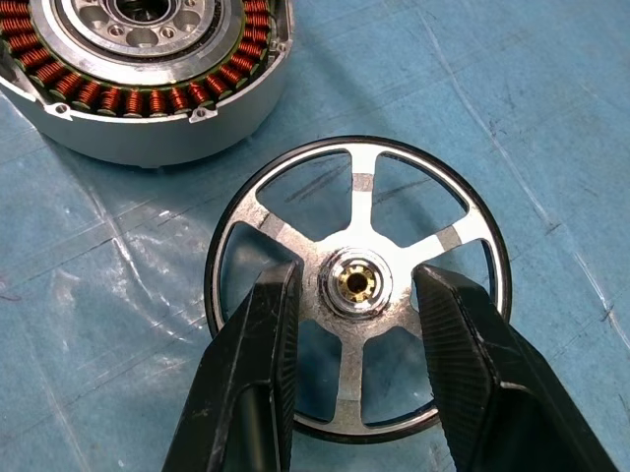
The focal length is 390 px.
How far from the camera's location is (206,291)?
112 mm

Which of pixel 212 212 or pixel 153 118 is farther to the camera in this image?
pixel 212 212

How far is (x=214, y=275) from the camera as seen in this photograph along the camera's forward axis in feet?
0.37

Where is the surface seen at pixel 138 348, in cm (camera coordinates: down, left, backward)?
(3.2, 4.9, -11.0)

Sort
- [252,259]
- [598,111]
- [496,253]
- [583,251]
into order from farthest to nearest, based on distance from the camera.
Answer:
[598,111] > [583,251] > [252,259] > [496,253]

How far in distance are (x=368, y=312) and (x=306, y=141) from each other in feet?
0.23

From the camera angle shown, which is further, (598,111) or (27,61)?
(598,111)

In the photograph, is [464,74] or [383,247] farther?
[464,74]

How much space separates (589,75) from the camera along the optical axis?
0.587ft

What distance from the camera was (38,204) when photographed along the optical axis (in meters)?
0.12

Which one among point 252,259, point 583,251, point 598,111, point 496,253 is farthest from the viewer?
point 598,111

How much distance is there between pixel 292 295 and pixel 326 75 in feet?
0.34

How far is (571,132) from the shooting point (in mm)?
165

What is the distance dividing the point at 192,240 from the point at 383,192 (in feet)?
0.22

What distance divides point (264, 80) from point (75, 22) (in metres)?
0.06

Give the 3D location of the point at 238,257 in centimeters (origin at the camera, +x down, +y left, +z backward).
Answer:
(0.6, 2.3, -12.2)

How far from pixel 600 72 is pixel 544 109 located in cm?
4.4

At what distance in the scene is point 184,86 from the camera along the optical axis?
0.364 feet

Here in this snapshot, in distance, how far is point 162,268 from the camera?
117mm

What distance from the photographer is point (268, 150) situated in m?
0.14

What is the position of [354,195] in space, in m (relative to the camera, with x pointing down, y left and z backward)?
(-0.011, -0.011, -0.103)

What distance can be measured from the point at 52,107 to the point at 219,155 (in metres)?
0.05

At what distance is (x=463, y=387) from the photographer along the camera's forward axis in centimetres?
6.8
